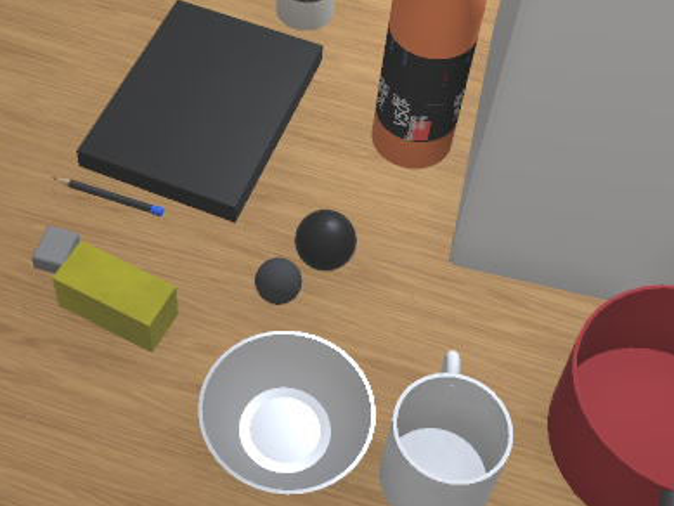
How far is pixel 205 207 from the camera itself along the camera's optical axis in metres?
1.025

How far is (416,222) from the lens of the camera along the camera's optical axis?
1044 mm

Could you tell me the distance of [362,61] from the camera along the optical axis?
3.762ft

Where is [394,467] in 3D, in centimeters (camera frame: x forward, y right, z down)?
(85.1, 4.0, 15.4)

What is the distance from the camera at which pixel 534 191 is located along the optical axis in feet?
2.999

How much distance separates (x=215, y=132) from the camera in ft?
3.453

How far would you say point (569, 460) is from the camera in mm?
900

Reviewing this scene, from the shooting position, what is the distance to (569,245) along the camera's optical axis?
0.962 m

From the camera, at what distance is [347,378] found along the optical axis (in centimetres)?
92.1

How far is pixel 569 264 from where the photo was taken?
98.3 centimetres
